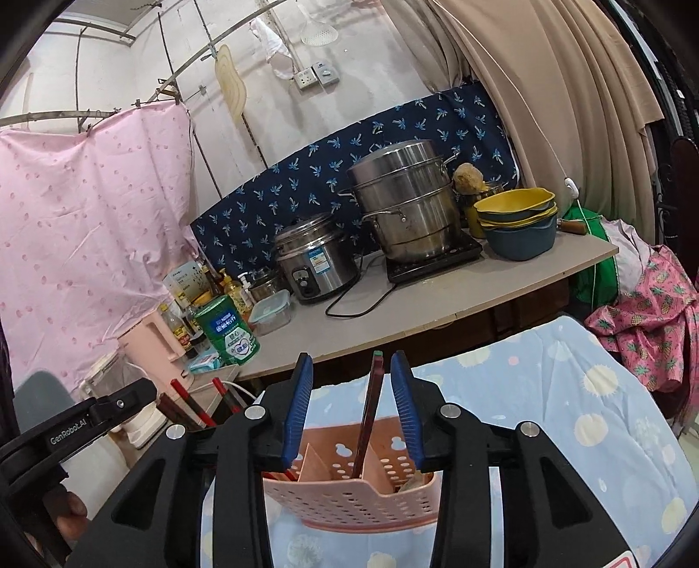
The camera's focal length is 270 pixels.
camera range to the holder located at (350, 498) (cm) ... 19
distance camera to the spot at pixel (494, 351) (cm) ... 42
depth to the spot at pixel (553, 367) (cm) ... 32
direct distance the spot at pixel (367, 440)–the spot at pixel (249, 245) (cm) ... 113
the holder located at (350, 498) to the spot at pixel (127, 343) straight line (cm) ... 69
